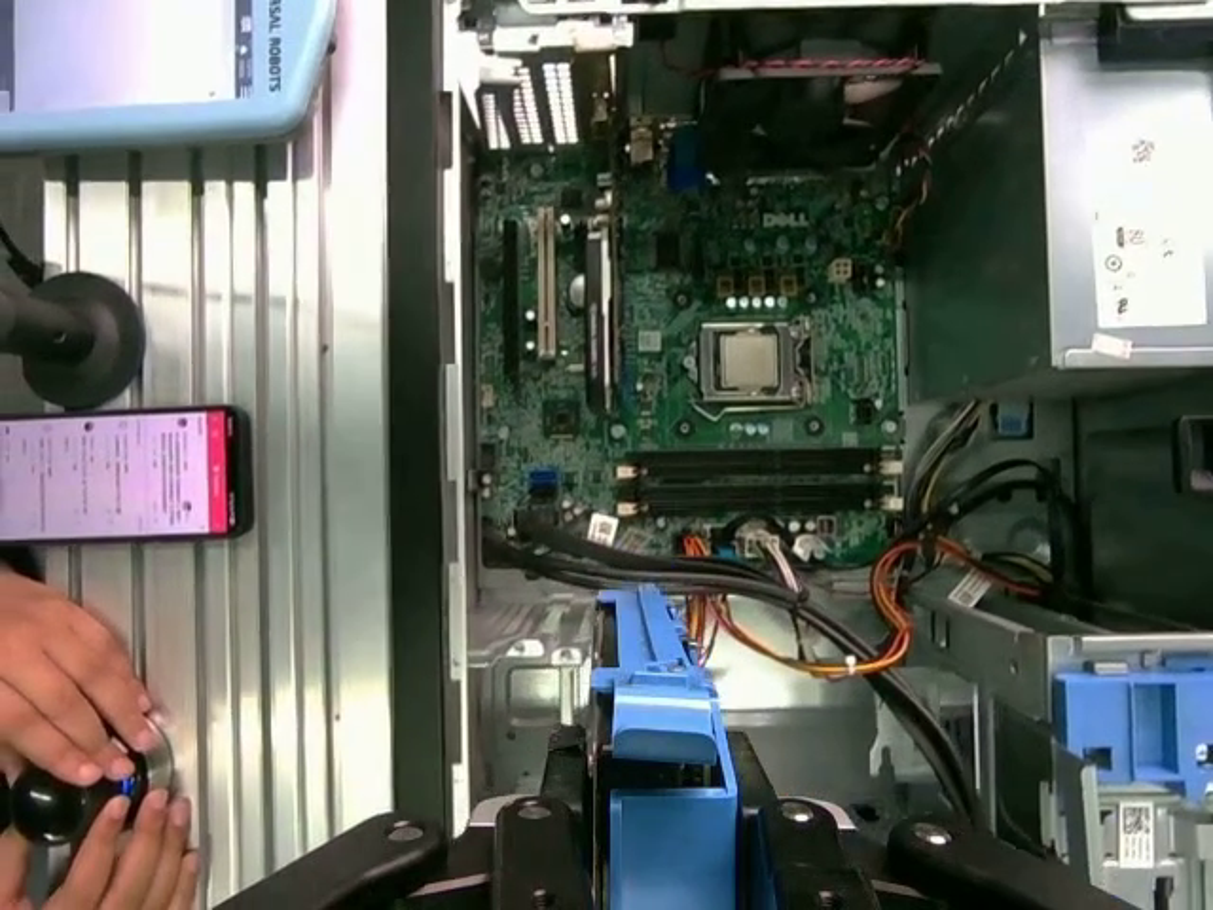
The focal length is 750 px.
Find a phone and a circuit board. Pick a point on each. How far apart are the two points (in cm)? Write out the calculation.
Phone: pixel (107, 474), depth: about 44.4 cm
Circuit board: pixel (755, 289), depth: about 42.9 cm
Gap in the image plane: about 39.8 cm
Depth gap = 44.4 - 42.9 = 1.5 cm
Distance = sqrt(gap in the image plane^2 + depth gap^2) = sqrt(39.8^2 + 1.5^2) = 39.8 cm
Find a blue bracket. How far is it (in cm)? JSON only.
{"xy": [671, 833], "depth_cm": 12.0}
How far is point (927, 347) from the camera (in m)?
0.41
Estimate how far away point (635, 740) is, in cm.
12.4
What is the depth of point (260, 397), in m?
0.46
